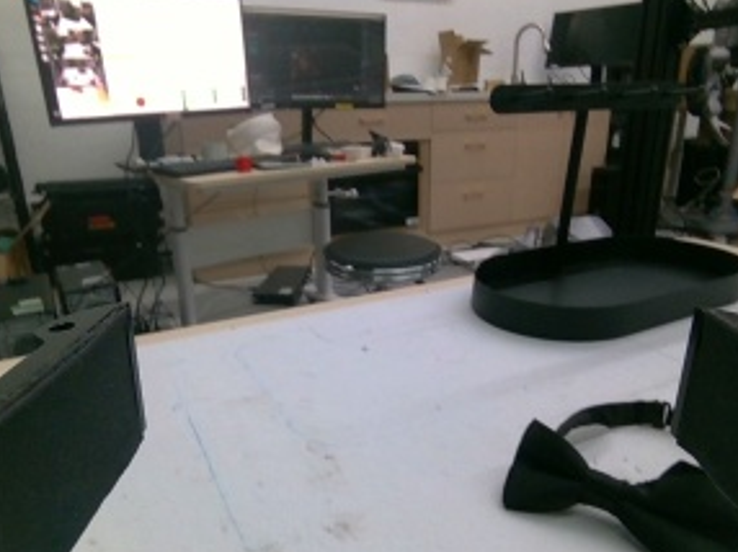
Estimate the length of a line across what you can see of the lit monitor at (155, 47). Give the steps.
Actual size ≈ 58.5 cm
Opposite edges: (38, 55), (244, 42)
Size in the image = √((244 - 38)² + (55 - 42)²) = 206 px
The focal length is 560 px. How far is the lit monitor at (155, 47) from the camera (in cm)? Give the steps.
Distance from the camera = focal length × actual size / size in the image = 560 × 58.5 / 206 = 159.0 cm
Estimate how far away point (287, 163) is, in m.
1.633
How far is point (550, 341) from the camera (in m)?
0.448
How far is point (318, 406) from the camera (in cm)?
36.3
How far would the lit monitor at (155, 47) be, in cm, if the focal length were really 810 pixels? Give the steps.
Distance from the camera = focal length × actual size / size in the image = 810 × 58.5 / 206 = 230.0 cm
